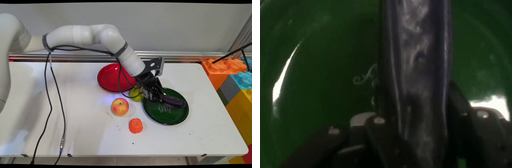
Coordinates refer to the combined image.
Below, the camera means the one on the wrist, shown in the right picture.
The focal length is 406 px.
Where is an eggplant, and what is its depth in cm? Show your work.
Location: (414, 43)
Opposite edges: (383, 46), (450, 46)
Size in pixels = 450 - 383 = 67 px
Actual size ~ 2.9 cm
Distance = focal length * actual size / size in pixels = 406 * 2.9 / 67 = 17.6 cm
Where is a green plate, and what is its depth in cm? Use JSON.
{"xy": [294, 77], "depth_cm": 28.5}
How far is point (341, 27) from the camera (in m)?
0.30
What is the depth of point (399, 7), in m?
0.17
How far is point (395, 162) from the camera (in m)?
0.11
